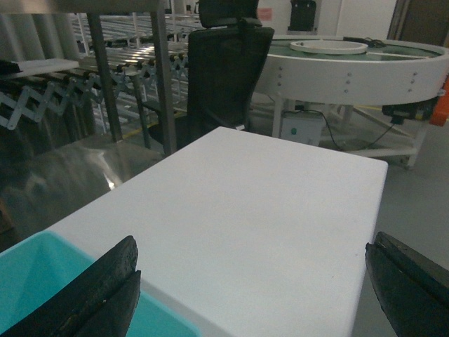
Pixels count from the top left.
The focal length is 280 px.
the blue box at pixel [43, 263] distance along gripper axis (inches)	6
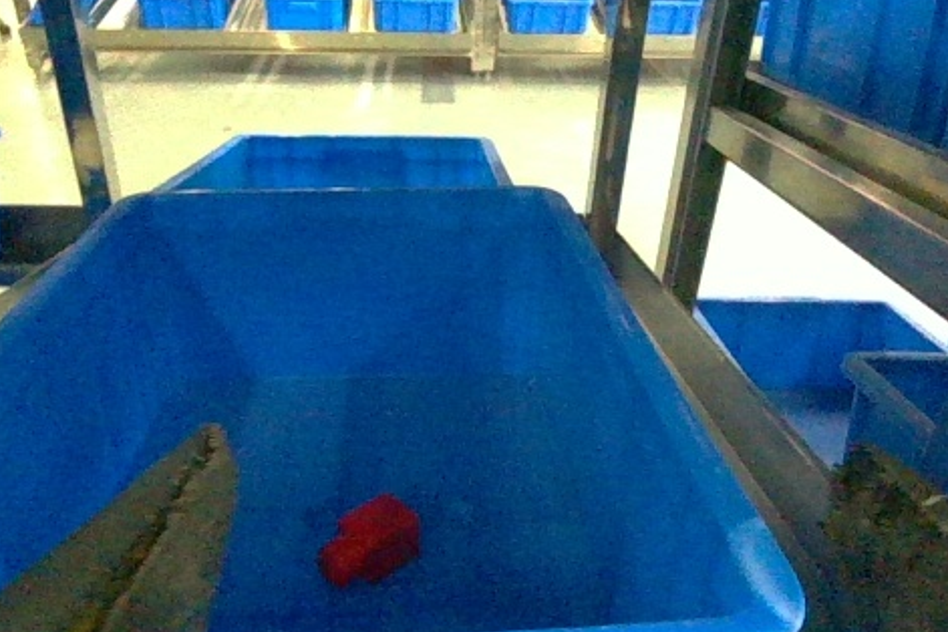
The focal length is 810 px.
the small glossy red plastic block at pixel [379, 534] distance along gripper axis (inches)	10
